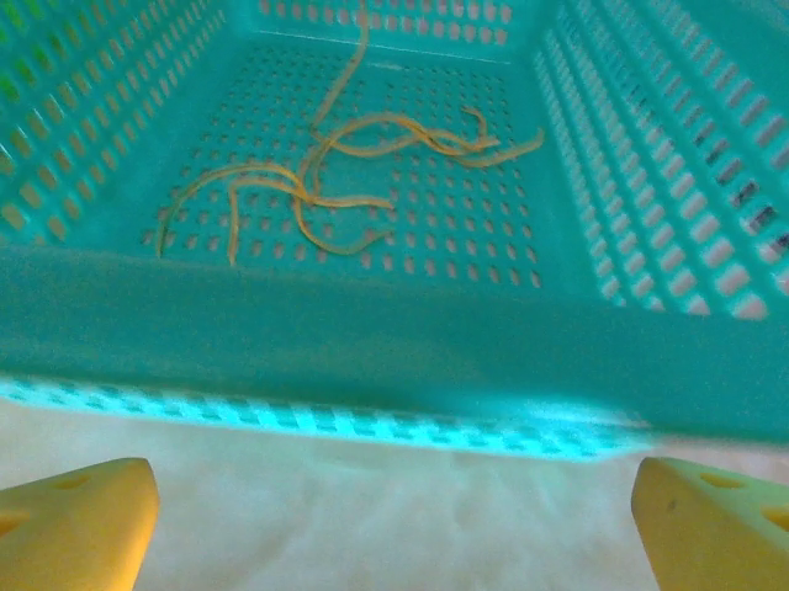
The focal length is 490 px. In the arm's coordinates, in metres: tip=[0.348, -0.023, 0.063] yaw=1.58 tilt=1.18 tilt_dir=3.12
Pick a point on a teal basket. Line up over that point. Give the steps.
Teal basket: at (636, 267)
Spot straight below the gripper: (382, 556)
Offset right in the image ≈ 0.087 m
Offset up in the image ≈ 0.085 m
Image right, in the arm's axes = (cos(yaw), sin(yaw)) = (cos(1.58), sin(1.58)) = (-0.009, 1.000)
Image up, in the arm's axes = (-sin(yaw), cos(yaw)) = (-1.000, -0.009)
Move = offset right · image right + offset up · image up = 0.087 · (-0.009, 1.000) + 0.085 · (-1.000, -0.009) = (-0.086, 0.086) m
New position = tip + move = (0.348, -0.023) + (-0.086, 0.086) = (0.262, 0.063) m
Distance to move = √((-0.086)² + 0.086²) = 0.122 m
Lined up before the move (within 0.02 m)? 0.122 ≥ 0.02, so no
